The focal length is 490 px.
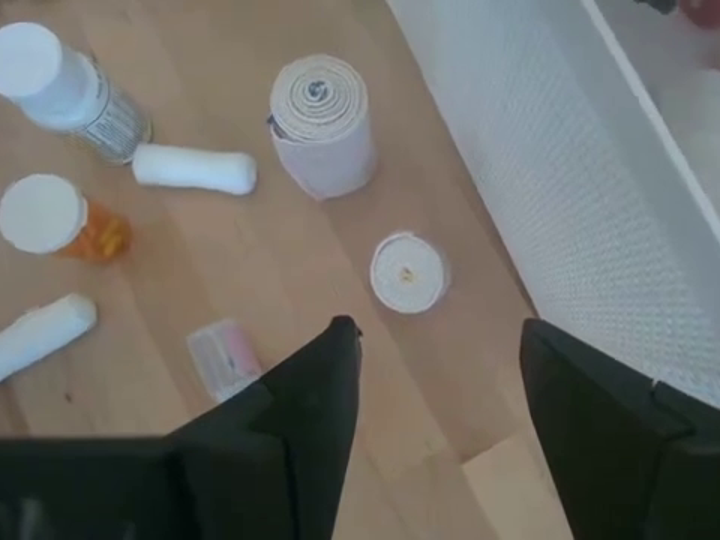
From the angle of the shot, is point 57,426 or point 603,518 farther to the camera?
point 57,426

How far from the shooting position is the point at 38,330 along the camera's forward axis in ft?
1.04

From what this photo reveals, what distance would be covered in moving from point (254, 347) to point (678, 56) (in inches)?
15.11

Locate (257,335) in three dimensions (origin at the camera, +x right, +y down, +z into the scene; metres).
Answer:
(-0.069, 0.044, 0.333)

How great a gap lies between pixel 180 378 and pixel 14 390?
110 mm

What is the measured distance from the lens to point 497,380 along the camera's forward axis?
318 mm

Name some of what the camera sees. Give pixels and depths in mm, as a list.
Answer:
- bandage roll [320,123]: 250 mm

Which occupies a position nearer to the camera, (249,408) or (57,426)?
(249,408)

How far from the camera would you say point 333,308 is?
33.3 centimetres

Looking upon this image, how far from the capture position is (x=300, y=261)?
0.34 meters

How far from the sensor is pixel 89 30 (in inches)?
15.01

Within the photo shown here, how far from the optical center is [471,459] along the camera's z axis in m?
0.31

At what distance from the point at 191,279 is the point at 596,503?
31.2 cm

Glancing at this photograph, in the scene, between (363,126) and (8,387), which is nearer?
(363,126)

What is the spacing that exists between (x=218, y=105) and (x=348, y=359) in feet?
1.06

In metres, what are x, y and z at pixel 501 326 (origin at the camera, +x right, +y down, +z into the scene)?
(0.098, 0.039, 0.324)

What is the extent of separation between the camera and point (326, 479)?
78mm

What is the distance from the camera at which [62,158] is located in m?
0.36
